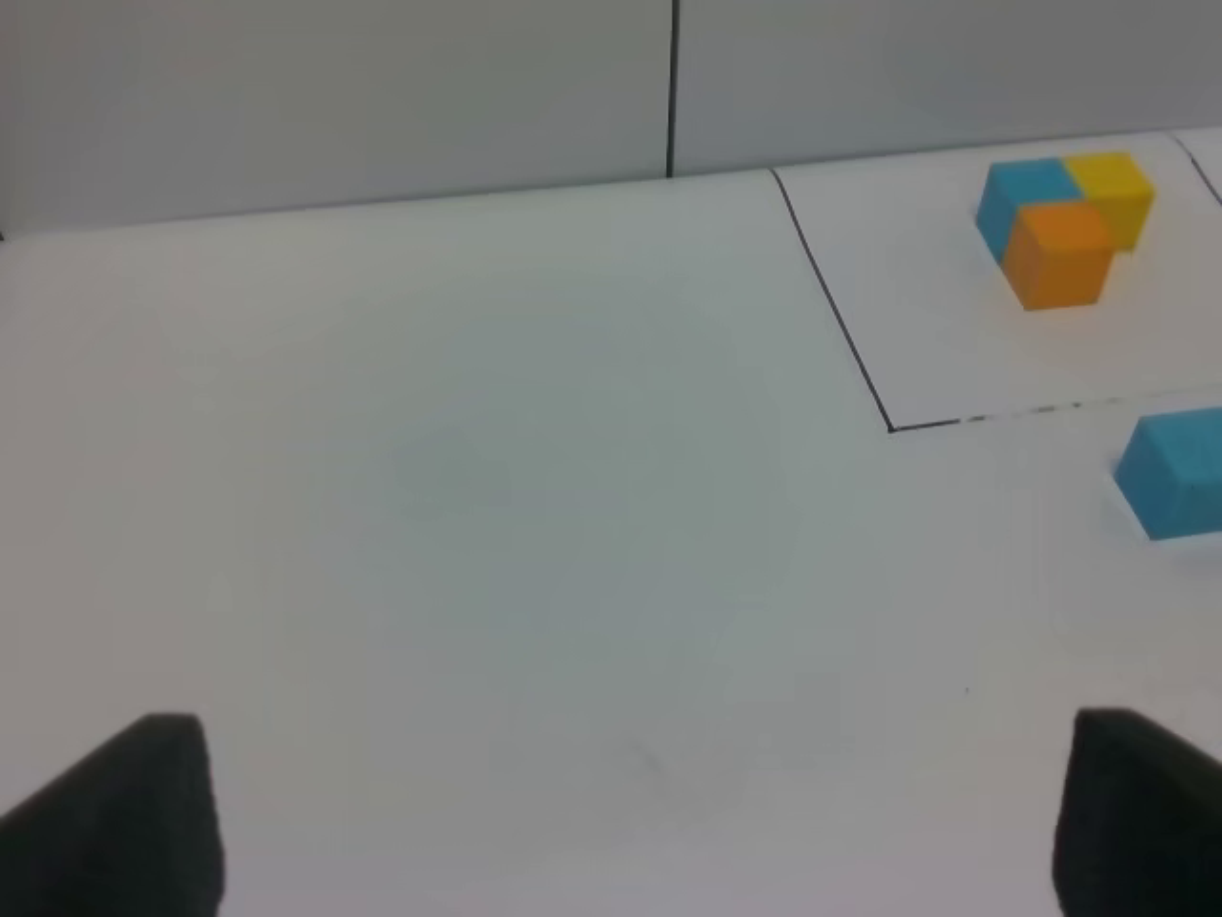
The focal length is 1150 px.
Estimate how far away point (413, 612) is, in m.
0.495
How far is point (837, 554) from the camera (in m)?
0.510
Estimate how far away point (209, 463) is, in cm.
55.3
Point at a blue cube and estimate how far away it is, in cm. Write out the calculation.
Position in the image: (1175, 472)
Opposite edges: (1167, 413), (1167, 539)
Apparent size = 539 - 413 = 126 px
Actual size ≈ 5.5 cm
Depth = focal length * actual size / apparent size = 1150 * 5.5 / 126 = 50.2 cm
